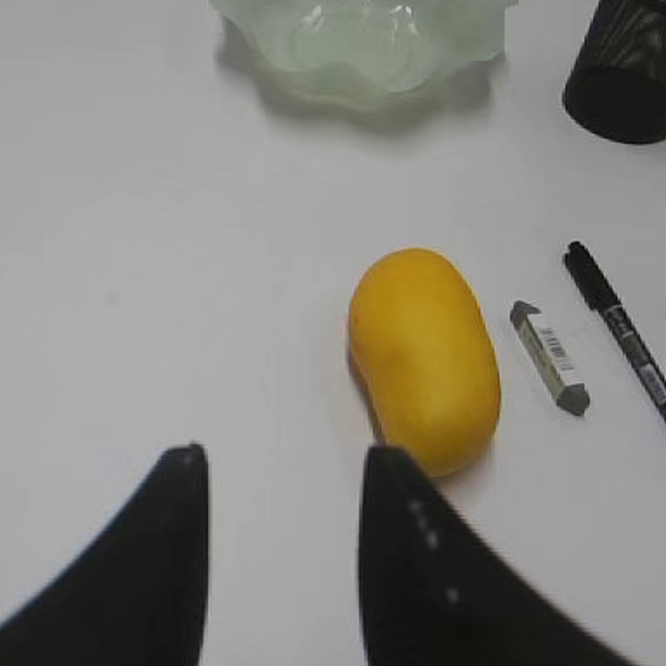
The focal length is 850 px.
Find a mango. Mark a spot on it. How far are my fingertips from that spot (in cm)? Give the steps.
Where the fingertips would meet: pixel (284, 531), depth ~ 12.0 cm
Mango: pixel (425, 356), depth ~ 37.6 cm
Ahead = object depth - fingertip depth = 37.6 - 12.0 = 25.6 cm
Right of the fingertips ~ 6.8 cm
Down from the fingertips ~ -0.2 cm
Straight-line distance = sqrt(ahead**2 + right**2 + down**2) = sqrt(25.6**2 + 6.8**2 + (-0.2)**2) = 26.5 cm
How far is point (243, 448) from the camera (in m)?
0.394
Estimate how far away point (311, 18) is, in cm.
63.4
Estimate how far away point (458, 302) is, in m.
0.397
